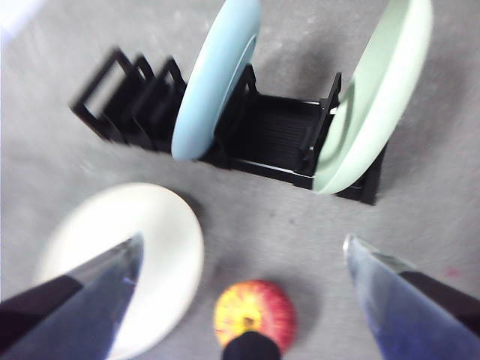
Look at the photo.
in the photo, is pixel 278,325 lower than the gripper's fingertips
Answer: yes
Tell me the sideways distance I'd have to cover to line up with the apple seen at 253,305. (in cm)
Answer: right by 0.7
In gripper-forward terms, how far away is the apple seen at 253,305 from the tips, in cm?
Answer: 11.1
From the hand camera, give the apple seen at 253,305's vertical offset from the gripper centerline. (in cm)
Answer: down by 12.9
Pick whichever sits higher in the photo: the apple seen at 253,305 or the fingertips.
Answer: the fingertips
